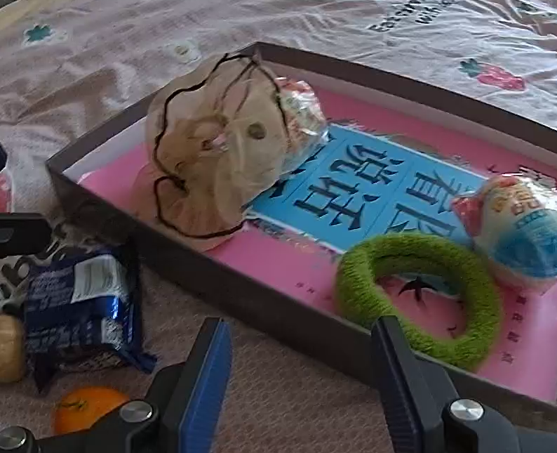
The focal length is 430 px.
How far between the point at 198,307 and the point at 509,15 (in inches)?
24.63

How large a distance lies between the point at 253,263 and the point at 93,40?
14.68 inches

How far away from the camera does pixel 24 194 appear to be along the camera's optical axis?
24.9 cm

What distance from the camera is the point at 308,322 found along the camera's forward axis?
16.4 centimetres

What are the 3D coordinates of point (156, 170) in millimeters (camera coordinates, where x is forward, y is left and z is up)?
(223, 66, 30)

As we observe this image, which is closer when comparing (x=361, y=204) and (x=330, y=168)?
(x=361, y=204)

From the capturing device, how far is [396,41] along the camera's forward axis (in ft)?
1.434

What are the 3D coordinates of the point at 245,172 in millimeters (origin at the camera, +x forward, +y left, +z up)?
(208, 16, 26)

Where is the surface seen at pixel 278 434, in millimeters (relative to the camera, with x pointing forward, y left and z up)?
(157, 1, -82)

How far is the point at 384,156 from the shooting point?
284 millimetres

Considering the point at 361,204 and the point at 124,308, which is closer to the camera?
the point at 124,308

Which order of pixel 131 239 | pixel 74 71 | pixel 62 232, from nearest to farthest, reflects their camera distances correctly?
pixel 131 239
pixel 62 232
pixel 74 71

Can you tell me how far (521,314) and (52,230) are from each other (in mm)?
264

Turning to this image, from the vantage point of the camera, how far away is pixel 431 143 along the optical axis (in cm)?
29.9

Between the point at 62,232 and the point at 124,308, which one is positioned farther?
the point at 62,232

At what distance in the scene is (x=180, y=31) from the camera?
1.408 feet

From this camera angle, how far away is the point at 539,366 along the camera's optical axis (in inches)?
6.42

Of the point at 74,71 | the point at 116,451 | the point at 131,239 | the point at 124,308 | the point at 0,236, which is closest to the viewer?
the point at 116,451

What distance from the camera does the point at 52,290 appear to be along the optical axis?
0.593ft

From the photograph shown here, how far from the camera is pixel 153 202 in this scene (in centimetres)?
21.6

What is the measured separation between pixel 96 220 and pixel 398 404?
0.190m

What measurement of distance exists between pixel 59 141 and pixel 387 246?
0.879 ft

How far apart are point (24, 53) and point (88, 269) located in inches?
15.09
